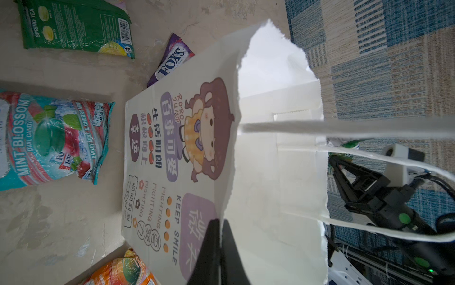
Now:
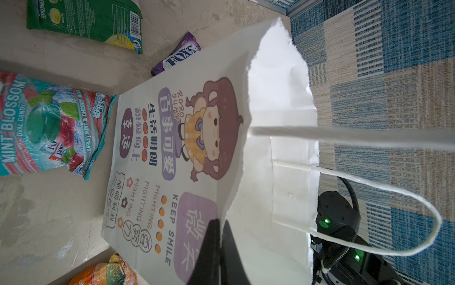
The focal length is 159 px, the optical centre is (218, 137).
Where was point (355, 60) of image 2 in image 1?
[355, 37]
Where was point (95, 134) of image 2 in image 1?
[98, 141]
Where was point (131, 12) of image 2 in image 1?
[119, 19]
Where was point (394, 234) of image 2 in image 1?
hidden
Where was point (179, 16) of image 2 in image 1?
[168, 15]
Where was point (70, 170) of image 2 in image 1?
[80, 177]
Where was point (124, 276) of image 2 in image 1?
[139, 268]
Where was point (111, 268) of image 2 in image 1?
[127, 262]
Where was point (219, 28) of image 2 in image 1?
[210, 22]
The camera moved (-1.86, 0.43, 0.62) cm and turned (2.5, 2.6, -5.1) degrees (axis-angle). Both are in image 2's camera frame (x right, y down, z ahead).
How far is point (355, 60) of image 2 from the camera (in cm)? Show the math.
Match in image 1: (355, 37)
Lens distortion: small, but non-square pixels can throw off triangulation
Depth ≈ 52.5 cm
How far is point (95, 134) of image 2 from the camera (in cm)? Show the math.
Match in image 1: (98, 141)
Lens distortion: small
Corrected for the turn = (98, 141) rotated by (-2.5, -2.6, 5.1) degrees = (86, 137)
Disparity in x = 86 - 95 = -9 px, too small to triangulate
Depth ≈ 24.6 cm
